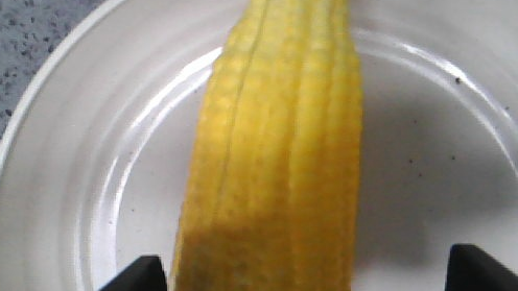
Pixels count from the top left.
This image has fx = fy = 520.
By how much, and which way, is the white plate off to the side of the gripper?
Something like 2.5 inches right.
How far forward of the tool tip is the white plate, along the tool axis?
2.0 inches in the pointing direction.
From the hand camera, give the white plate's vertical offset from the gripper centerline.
Roughly 0.7 inches up.
